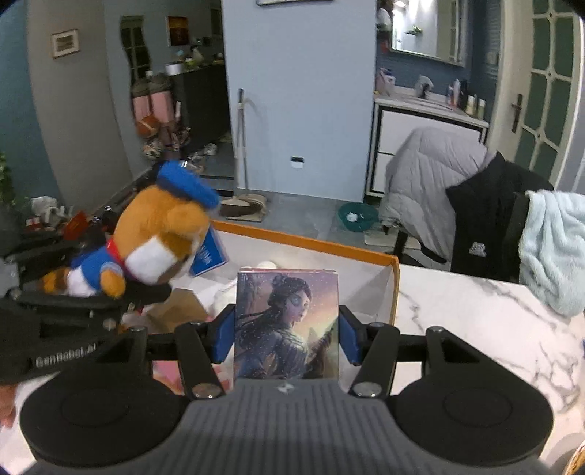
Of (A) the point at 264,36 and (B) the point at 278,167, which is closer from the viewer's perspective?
(A) the point at 264,36

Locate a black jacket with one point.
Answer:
(486, 219)

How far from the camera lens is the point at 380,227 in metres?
1.729

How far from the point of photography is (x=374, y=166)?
5.666 ft

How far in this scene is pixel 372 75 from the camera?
1305 mm

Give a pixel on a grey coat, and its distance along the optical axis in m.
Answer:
(431,164), 0.684 m

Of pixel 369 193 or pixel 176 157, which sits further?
pixel 176 157

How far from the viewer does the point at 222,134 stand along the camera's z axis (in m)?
3.172

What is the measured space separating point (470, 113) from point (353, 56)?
0.902m

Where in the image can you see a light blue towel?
(552, 249)

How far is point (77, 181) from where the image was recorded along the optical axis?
1.667m

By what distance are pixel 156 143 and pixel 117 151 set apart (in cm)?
40.6

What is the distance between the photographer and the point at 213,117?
9.569ft

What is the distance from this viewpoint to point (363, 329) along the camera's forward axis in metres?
0.104

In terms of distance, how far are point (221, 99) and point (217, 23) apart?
1311 millimetres

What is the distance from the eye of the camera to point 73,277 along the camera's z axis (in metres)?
0.140

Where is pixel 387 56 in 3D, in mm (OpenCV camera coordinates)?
(735, -1415, 1584)

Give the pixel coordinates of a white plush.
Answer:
[234, 292]

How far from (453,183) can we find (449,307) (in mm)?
433

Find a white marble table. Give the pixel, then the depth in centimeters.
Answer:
[475, 329], 33.5 centimeters

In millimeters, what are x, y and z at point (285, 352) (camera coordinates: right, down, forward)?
(-2, 50, 123)

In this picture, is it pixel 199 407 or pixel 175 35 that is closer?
pixel 199 407

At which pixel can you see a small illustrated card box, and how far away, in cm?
[287,325], 12.7 cm
